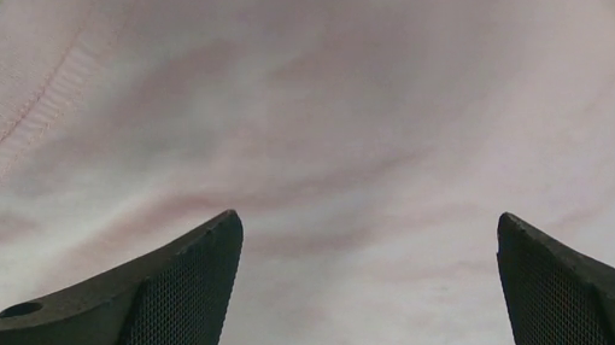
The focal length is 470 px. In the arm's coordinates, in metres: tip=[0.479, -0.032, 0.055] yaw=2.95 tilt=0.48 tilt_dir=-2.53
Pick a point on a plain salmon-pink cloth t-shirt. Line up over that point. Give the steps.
Plain salmon-pink cloth t-shirt: pixel (372, 59)
Where the gripper would land: (332, 163)
Error right in the picture ≈ 0.015 m
Error up in the picture ≈ 0.040 m
Picture right, in the arm's axes = (cos(yaw), sin(yaw)) = (cos(2.95), sin(2.95)) = (-0.982, 0.190)
Picture up, in the arm's axes = (-sin(yaw), cos(yaw)) = (-0.190, -0.982)
Move = error right × picture right + error up × picture up = 0.015 × (-0.982, 0.190) + 0.040 × (-0.190, -0.982) = (-0.022, -0.036) m
New position = tip + move = (0.479, -0.032) + (-0.022, -0.036) = (0.457, -0.068) m
Length of the move = √((-0.022)² + (-0.036)²) = 0.042 m
Lined up before moving (within 0.02 m)? 0.042 ≥ 0.02, so no
